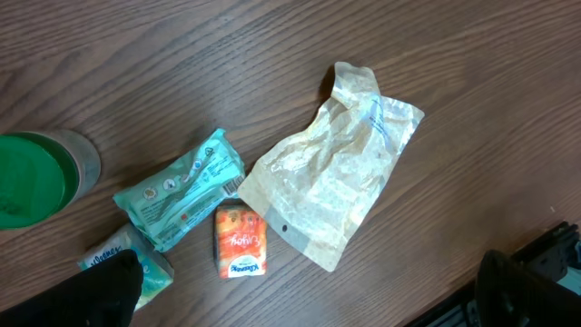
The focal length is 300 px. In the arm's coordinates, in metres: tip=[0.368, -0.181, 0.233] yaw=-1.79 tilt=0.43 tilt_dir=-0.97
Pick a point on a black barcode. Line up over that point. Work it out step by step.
Black barcode: at (231, 187)
Going straight down, the gripper lands at: (227, 167)
Gap right in the image: about 0.002 m
Gap up in the image: about -0.021 m
Image right, in the arm's axes = (cos(yaw), sin(yaw)) = (cos(-1.79), sin(-1.79)) = (-0.217, -0.976)
Image up, in the arm's axes = (-sin(yaw), cos(yaw)) = (0.976, -0.217)
Move = gap right * image right + gap up * image up = 0.002 * (-0.217, -0.976) + (-0.021) * (0.976, -0.217) = (-0.021, 0.003) m
Goal = tip + move = (0.368, -0.181) + (-0.021, 0.003) = (0.347, -0.178) m
Distance to move = sqrt((-0.021)^2 + 0.003^2) = 0.021 m
Lined up before the move (within 0.02 m)? 0.021 >= 0.02, so no
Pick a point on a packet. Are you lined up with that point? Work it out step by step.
Packet: at (174, 199)
Going straight down, the gripper lands at: (227, 167)
Gap right in the image: about -0.052 m
Gap up in the image: about -0.029 m
Image right, in the arm's axes = (cos(yaw), sin(yaw)) = (cos(-1.79), sin(-1.79)) = (-0.217, -0.976)
Image up, in the arm's axes = (-sin(yaw), cos(yaw)) = (0.976, -0.217)
Move = gap right * image right + gap up * image up = -0.052 * (-0.217, -0.976) + (-0.029) * (0.976, -0.217) = (-0.017, 0.057) m
Goal = tip + move = (0.368, -0.181) + (-0.017, 0.057) = (0.351, -0.124) m
Distance to move = sqrt((-0.017)^2 + 0.057^2) = 0.059 m
Lined up (within 0.02 m)? 0.059 >= 0.02, so no
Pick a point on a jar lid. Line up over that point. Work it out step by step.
Jar lid: at (33, 185)
Going straight down, the gripper lands at: (227, 167)
Gap right in the image: about -0.139 m
Gap up in the image: about 0.002 m
Image right, in the arm's axes = (cos(yaw), sin(yaw)) = (cos(-1.79), sin(-1.79)) = (-0.217, -0.976)
Image up, in the arm's axes = (-sin(yaw), cos(yaw)) = (0.976, -0.217)
Move = gap right * image right + gap up * image up = -0.139 * (-0.217, -0.976) + 0.002 * (0.976, -0.217) = (0.032, 0.135) m
Goal = tip + move = (0.368, -0.181) + (0.032, 0.135) = (0.400, -0.046) m
Distance to move = sqrt(0.032^2 + 0.135^2) = 0.139 m
Lined up before the move (within 0.02 m)? 0.139 >= 0.02, so no
